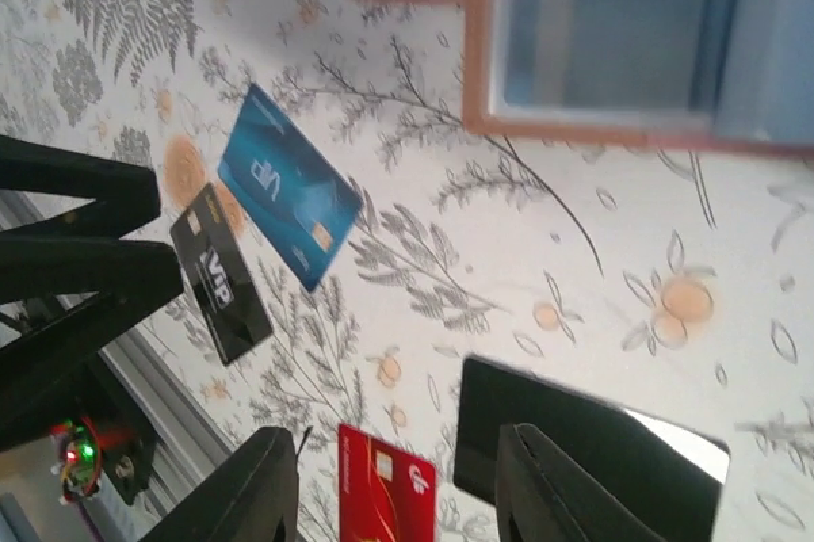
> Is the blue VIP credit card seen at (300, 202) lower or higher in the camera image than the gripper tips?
Higher.
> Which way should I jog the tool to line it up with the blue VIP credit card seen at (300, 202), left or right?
Left.
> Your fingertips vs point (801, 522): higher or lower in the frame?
Higher.
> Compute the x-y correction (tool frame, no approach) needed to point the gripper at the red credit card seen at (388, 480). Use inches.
0.3 inches left, 4.7 inches down.
